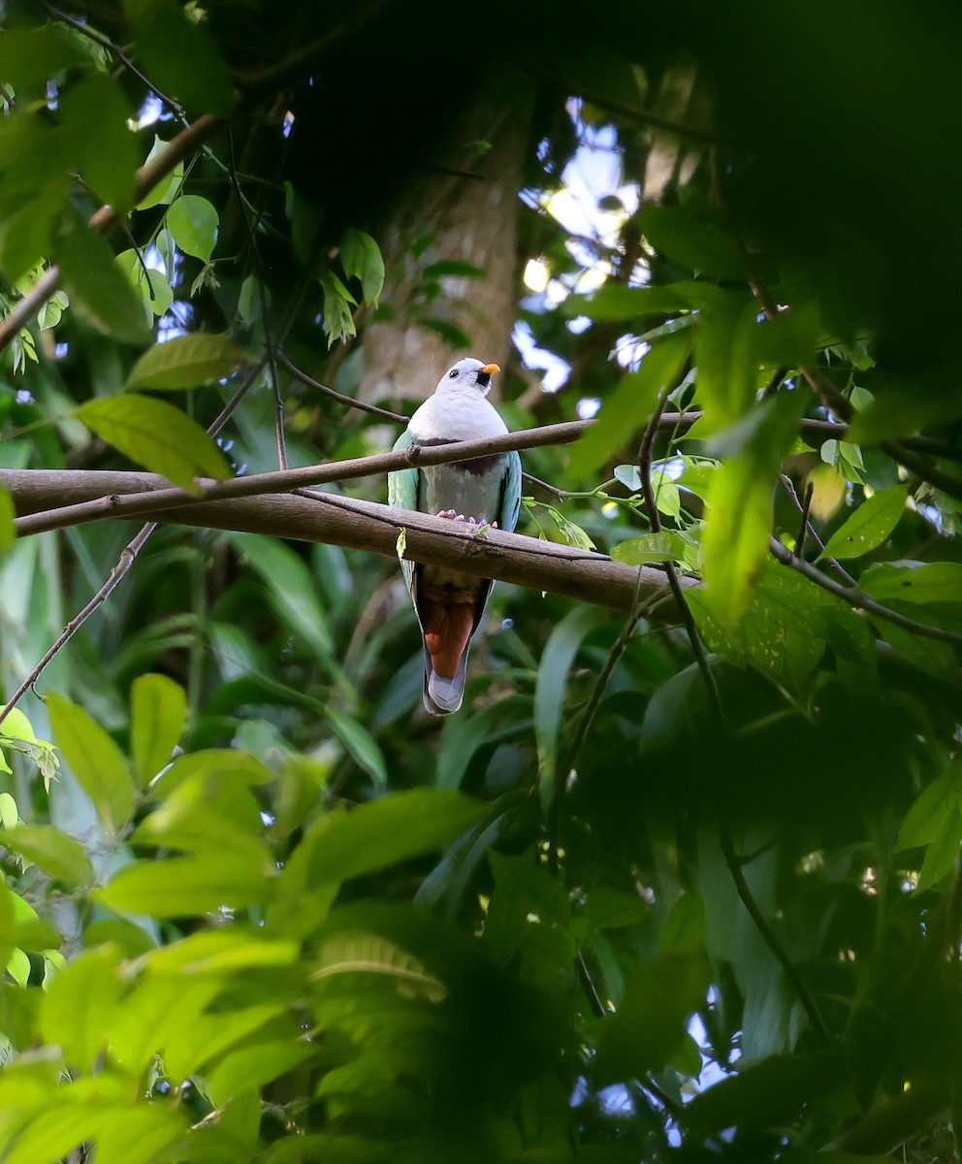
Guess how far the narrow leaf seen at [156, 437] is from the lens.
99.8 cm
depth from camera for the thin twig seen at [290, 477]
138.5 cm
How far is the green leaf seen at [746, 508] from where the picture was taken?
90.6 cm
